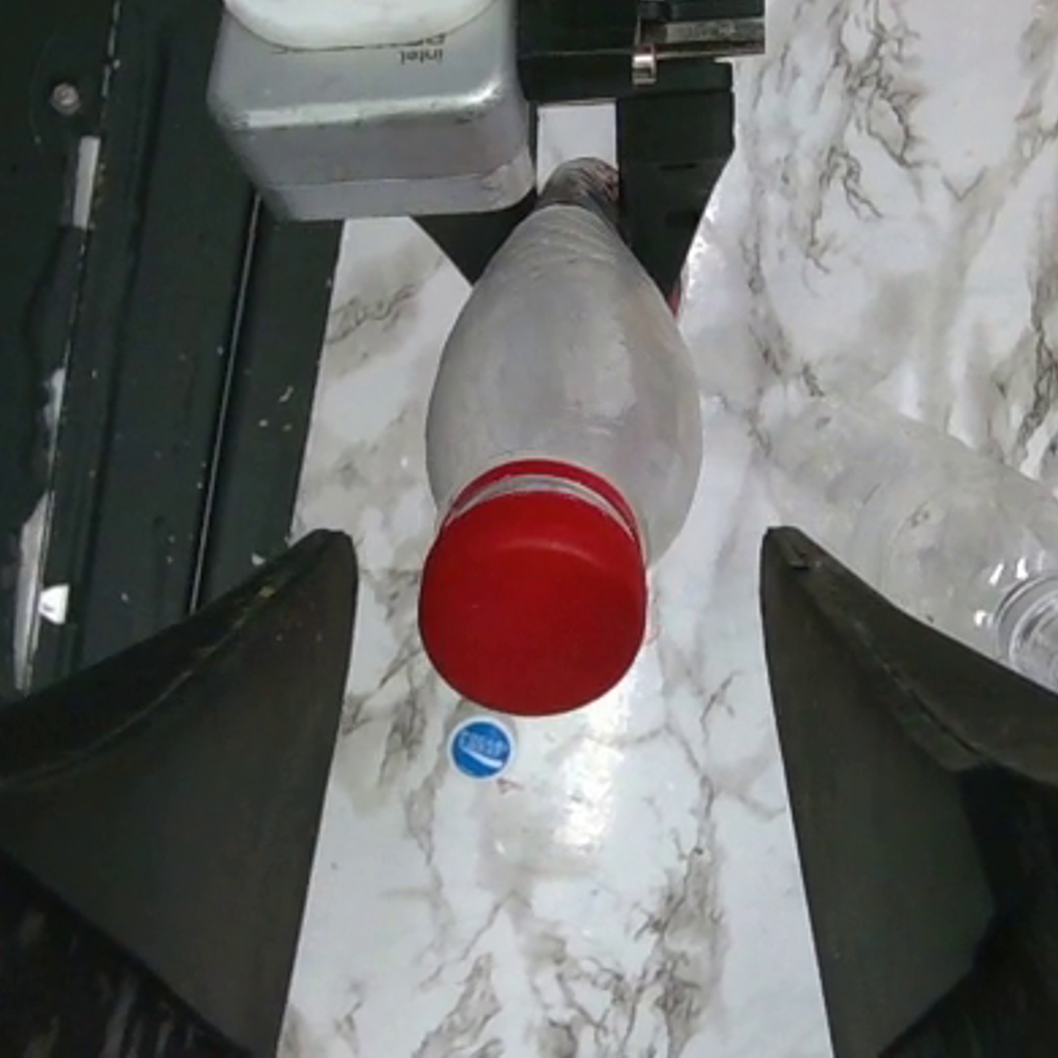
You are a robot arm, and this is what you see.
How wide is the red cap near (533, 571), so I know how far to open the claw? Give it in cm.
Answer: 3.1
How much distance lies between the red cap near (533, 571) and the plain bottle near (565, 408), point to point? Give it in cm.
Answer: 4.5
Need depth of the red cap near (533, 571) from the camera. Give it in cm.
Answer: 14.3
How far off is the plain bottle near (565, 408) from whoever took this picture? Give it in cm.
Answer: 18.2
